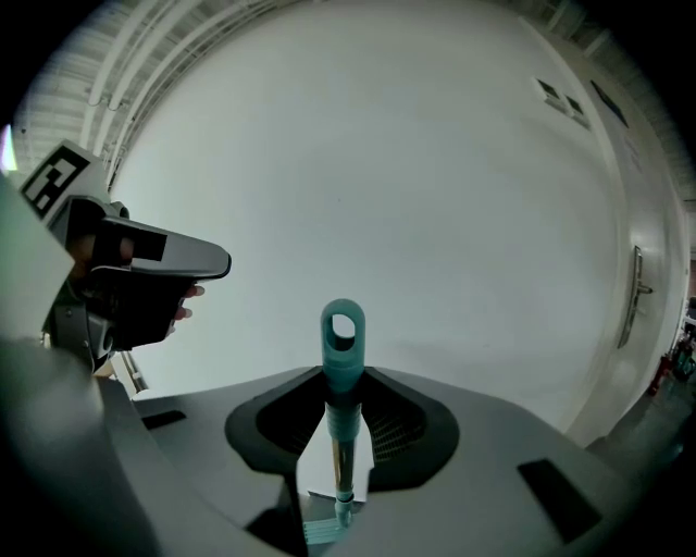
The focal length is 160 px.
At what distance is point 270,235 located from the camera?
0.867 feet

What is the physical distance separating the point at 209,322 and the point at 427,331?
48.3 centimetres

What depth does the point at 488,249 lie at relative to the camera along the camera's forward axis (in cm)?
19.3

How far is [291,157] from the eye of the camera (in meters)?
0.236

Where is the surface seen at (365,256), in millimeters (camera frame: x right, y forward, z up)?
(28, 235, 38)

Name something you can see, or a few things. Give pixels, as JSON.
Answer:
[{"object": "mop handle", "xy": [343, 341]}]

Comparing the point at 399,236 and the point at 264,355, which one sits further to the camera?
the point at 264,355

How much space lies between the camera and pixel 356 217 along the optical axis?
0.752 ft

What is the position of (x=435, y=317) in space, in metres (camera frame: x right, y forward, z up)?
(0.133, 0.225, -0.052)

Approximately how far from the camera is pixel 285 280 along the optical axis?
269 millimetres

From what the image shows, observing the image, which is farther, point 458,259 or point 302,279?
point 302,279

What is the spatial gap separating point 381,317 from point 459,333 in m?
0.127

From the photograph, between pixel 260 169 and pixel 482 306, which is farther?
pixel 260 169

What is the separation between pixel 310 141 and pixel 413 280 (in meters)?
0.282

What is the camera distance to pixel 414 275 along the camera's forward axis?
0.224 meters

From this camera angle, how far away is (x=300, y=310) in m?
0.271

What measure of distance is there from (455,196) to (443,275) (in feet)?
0.382

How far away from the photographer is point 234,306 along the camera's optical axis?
306mm
